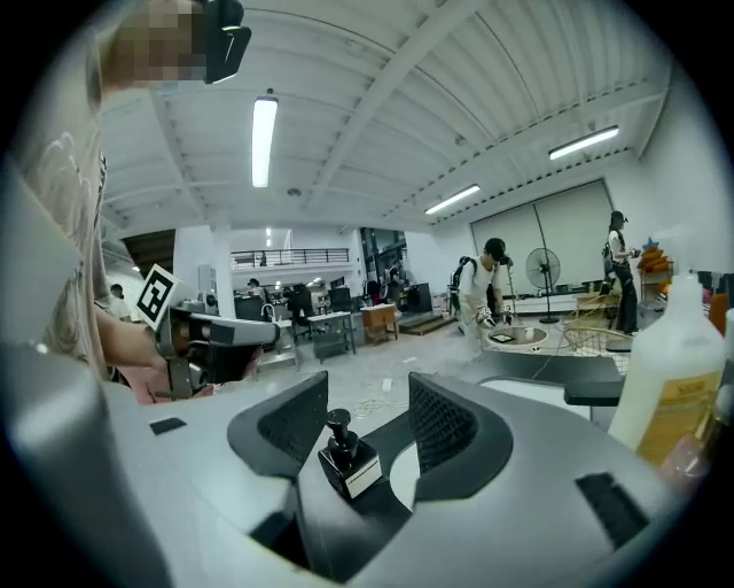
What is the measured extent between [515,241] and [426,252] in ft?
8.58

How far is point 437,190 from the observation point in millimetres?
3015

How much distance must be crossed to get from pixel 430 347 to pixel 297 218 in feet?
11.01

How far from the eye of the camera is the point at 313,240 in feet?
16.02

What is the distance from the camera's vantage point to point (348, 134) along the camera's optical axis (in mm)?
1495

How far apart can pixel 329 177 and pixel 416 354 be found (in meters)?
2.92

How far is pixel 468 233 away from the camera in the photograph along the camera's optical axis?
163.05 inches

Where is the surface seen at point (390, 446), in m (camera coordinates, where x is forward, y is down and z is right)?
(0.271, 0.305, 0.047)

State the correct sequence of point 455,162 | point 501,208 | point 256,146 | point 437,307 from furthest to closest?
point 437,307 → point 501,208 → point 455,162 → point 256,146

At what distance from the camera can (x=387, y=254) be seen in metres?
5.15

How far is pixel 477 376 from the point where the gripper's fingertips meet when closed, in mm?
532

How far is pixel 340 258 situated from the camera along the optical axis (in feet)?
16.74

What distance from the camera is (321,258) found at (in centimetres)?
495.6

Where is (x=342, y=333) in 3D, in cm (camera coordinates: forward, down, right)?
(325.6, 82.6, -46.6)

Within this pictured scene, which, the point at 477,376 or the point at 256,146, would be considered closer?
the point at 477,376

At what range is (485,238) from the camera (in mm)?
3851

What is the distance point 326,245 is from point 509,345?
192.58 inches

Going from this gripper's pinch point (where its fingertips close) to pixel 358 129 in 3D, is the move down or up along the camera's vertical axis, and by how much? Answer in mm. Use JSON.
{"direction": "up", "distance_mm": 1702}

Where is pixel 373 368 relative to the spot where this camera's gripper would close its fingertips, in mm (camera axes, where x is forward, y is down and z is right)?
(2231, 1047, 103)

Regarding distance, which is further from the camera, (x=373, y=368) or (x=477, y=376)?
(x=373, y=368)

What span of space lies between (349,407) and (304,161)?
297.9 cm

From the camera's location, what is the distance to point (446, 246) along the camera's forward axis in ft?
15.52

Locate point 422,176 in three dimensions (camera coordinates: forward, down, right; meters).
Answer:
(2.632, -2.001, 0.980)

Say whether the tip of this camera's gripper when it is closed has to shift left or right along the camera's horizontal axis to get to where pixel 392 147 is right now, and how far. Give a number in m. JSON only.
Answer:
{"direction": "right", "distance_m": 0.362}

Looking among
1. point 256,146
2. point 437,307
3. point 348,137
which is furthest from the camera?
point 437,307

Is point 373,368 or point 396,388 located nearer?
point 396,388

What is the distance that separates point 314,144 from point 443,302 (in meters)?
4.43
